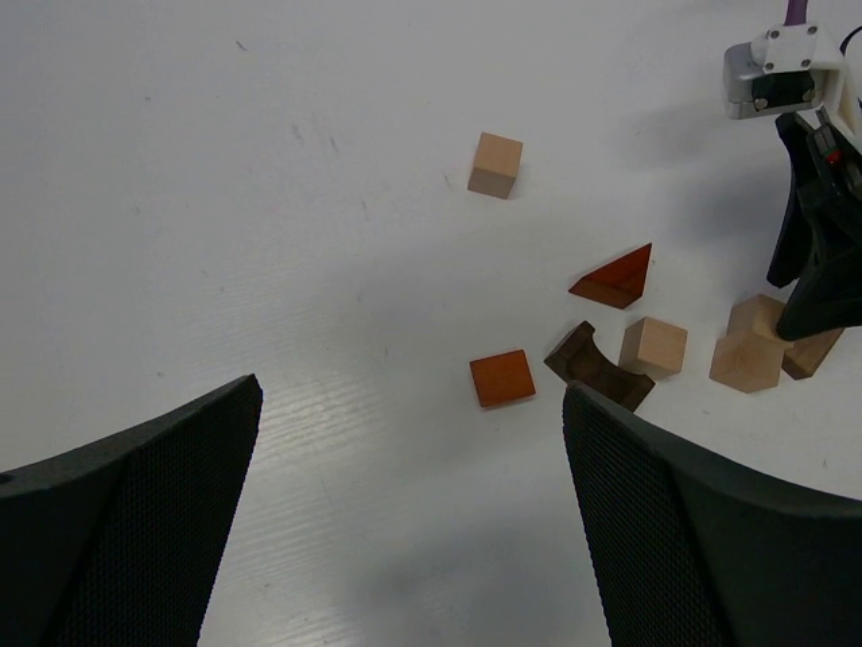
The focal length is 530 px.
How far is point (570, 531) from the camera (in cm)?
32.7
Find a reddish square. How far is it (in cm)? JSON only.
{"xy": [501, 376], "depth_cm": 33.3}
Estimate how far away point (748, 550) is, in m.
0.061
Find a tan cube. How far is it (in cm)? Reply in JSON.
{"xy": [653, 344], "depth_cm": 33.6}
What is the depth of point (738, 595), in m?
0.063
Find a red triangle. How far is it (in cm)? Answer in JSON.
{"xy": [614, 283], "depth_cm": 34.5}
